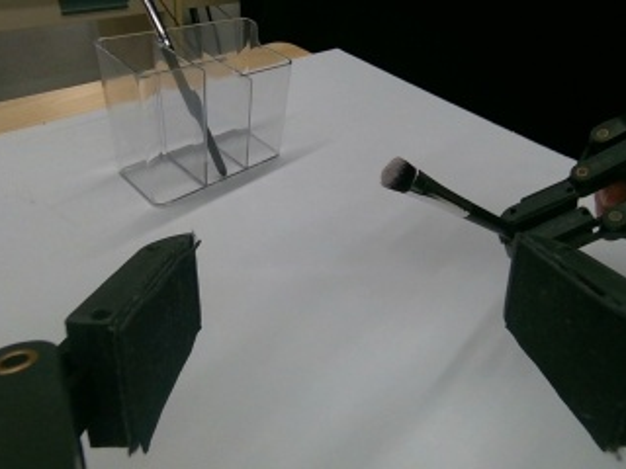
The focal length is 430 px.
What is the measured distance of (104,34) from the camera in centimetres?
176.4

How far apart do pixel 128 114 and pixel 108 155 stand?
0.089 m

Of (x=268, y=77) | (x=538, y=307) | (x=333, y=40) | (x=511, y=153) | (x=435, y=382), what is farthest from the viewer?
(x=333, y=40)

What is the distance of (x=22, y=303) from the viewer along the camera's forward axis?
23.6 cm

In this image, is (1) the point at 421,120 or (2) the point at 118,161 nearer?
(2) the point at 118,161

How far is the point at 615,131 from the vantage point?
20.4 cm

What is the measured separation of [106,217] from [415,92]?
1.322ft

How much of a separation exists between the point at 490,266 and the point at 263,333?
17.8 centimetres

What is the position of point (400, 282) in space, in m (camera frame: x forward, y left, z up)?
(0.292, -0.059, -0.033)

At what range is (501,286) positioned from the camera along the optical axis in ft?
0.995

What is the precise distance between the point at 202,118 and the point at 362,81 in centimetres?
30.9

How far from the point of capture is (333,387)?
0.228 m

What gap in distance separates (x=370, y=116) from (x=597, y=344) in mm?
427

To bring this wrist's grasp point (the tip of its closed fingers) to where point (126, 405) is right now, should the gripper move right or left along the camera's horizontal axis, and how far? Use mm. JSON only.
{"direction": "left", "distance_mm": 38}

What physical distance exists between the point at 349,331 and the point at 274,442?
0.258 feet

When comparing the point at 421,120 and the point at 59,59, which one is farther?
the point at 59,59

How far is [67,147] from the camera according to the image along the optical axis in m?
0.347

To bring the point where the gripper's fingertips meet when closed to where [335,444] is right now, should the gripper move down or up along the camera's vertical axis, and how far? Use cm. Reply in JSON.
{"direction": "down", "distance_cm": 9.5}

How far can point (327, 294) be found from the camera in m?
0.275

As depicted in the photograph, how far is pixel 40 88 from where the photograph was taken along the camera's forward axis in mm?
1572

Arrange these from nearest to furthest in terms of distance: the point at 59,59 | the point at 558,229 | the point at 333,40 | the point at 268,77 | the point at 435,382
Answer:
1. the point at 558,229
2. the point at 435,382
3. the point at 268,77
4. the point at 333,40
5. the point at 59,59

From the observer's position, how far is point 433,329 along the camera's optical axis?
0.874 feet

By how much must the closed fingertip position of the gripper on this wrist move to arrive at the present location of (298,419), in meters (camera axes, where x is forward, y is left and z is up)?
(0.099, 0.016, -0.085)

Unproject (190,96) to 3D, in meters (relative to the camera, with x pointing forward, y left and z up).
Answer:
(0.274, 0.079, 0.089)

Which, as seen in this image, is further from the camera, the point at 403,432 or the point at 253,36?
the point at 253,36

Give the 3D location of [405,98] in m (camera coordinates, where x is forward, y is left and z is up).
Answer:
(0.519, -0.113, 0.166)

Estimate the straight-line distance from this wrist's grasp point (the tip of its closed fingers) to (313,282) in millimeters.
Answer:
169
